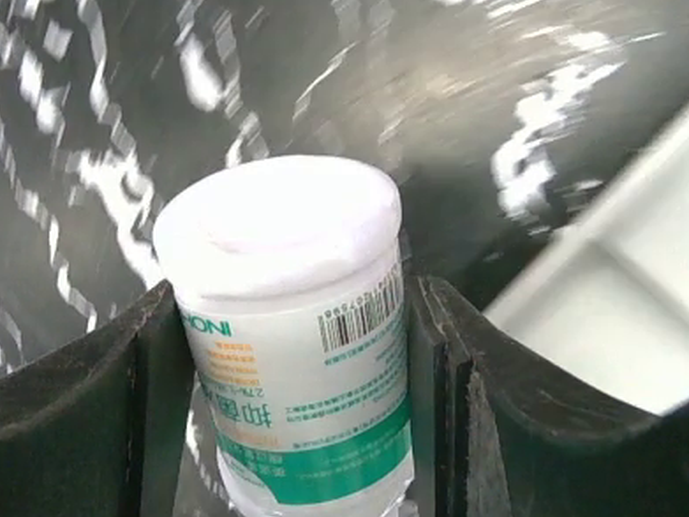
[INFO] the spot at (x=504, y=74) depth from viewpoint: 0.237 metres
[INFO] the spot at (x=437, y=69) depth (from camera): 0.241 metres
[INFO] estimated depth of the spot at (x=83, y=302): 0.289 metres
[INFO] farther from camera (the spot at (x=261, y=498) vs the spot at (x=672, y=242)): the spot at (x=672, y=242)
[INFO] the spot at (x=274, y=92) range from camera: 0.255 metres
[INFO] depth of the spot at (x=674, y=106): 0.227 metres
